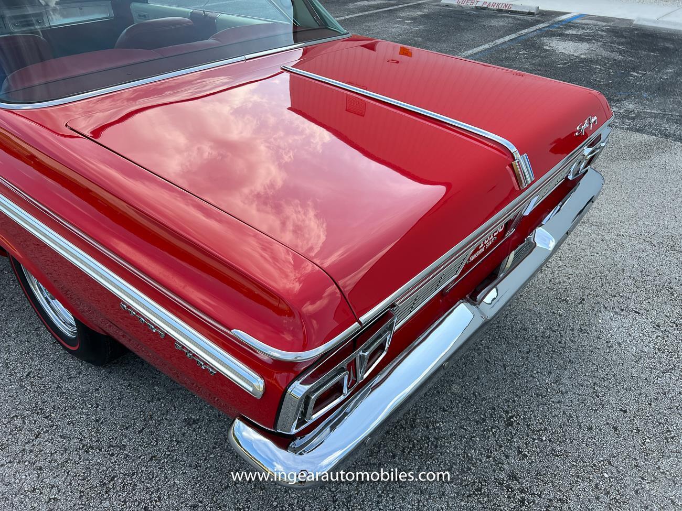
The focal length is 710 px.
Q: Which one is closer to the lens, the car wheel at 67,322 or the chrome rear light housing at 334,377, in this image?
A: The nearer one is the chrome rear light housing.
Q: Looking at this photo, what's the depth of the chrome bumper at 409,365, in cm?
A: About 204.6 cm.
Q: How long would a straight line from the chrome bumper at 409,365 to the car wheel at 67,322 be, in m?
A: About 1.351 m, straight-line.
